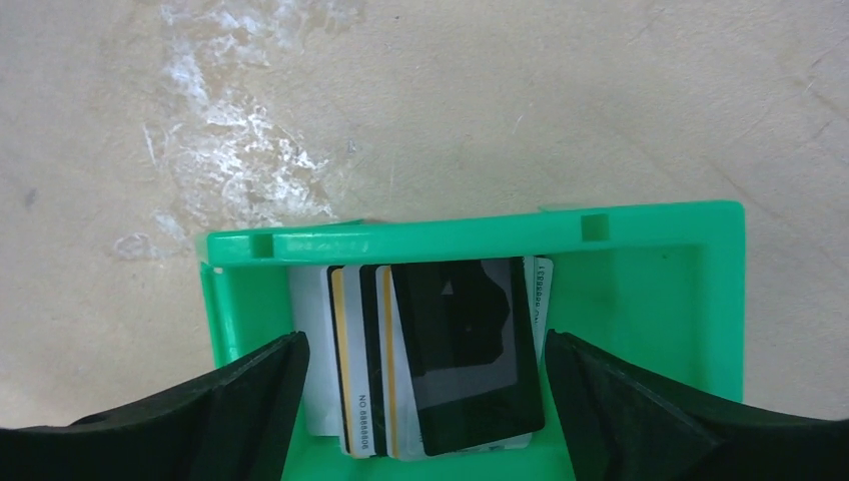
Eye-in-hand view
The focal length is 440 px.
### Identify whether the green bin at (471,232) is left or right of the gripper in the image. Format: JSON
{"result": "right"}

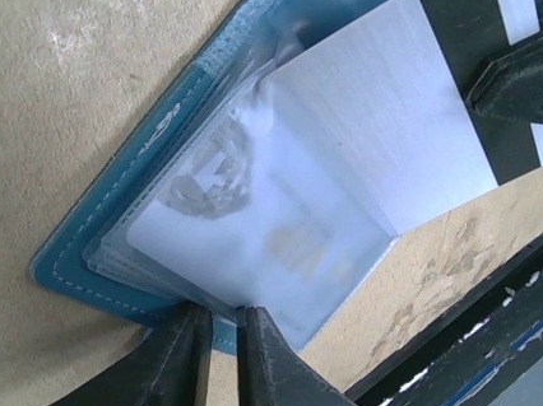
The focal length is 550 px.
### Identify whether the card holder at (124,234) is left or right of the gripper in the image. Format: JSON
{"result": "left"}

